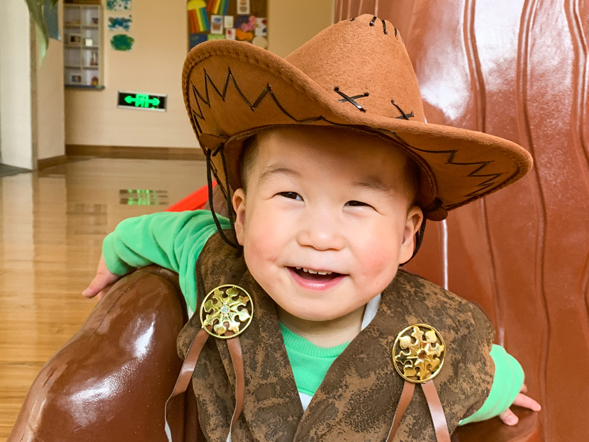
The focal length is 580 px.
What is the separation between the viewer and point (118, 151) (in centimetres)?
704

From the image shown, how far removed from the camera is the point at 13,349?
52.8 inches

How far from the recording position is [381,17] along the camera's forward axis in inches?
38.0

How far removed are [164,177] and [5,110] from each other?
1.66 metres

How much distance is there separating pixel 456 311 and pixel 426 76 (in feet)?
1.33

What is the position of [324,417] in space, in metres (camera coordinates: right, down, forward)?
(0.04, 0.23, 0.68)

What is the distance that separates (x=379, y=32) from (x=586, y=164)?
18.9 inches

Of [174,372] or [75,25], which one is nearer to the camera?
[174,372]

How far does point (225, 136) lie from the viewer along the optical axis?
0.68 m

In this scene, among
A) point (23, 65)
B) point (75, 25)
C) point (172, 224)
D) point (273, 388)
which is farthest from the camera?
point (75, 25)

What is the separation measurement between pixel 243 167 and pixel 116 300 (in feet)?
0.80

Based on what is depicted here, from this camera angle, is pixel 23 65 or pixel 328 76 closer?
pixel 328 76

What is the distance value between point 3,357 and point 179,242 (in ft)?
2.37

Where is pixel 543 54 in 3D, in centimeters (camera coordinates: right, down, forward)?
(40, -27, 94)

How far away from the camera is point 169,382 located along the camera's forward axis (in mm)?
749

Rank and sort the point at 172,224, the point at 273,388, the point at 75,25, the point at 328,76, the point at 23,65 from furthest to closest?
the point at 75,25 > the point at 23,65 > the point at 172,224 > the point at 273,388 > the point at 328,76

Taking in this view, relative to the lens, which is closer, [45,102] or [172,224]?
[172,224]

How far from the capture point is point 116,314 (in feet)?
2.44

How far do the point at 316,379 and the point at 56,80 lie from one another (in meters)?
5.75

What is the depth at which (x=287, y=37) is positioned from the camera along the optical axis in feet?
22.6

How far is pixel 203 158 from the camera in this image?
676cm

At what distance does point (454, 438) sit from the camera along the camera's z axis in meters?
0.76

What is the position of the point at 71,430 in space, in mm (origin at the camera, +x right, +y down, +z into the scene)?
(-256, 240, 664)
